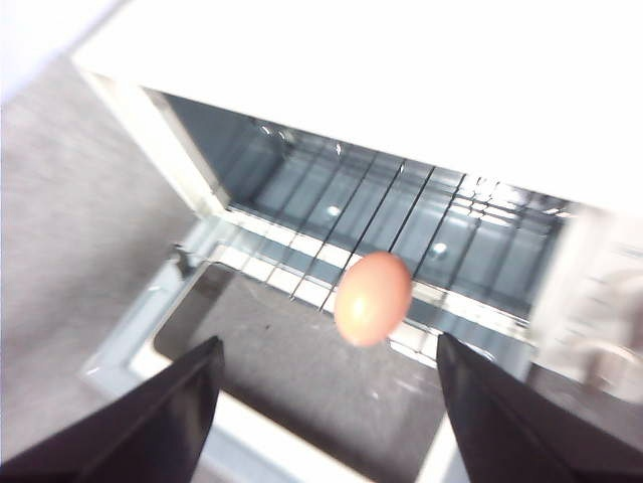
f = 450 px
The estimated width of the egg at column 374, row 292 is 5.9 cm.
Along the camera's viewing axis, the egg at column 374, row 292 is 27.7 cm out.
